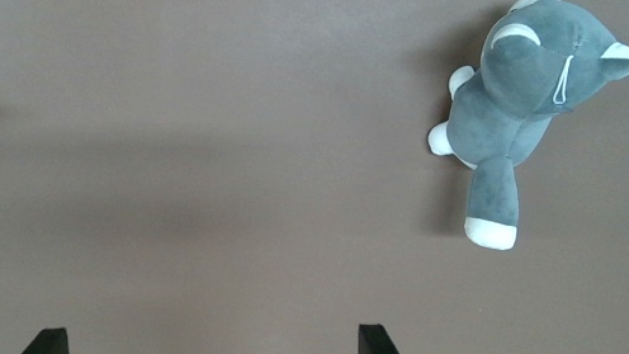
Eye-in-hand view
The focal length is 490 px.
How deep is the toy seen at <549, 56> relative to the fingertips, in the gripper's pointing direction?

29.4 cm

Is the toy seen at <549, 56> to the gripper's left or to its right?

Right

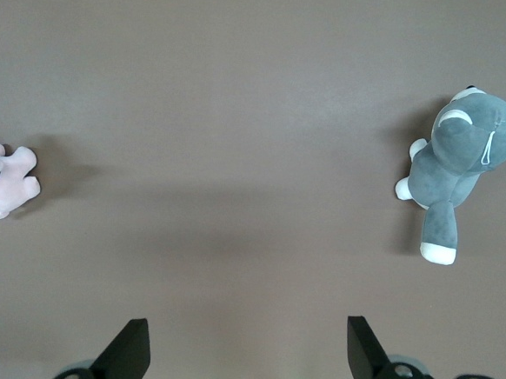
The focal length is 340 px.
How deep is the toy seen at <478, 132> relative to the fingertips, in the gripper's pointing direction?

29.3 cm

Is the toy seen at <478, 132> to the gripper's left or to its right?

Right

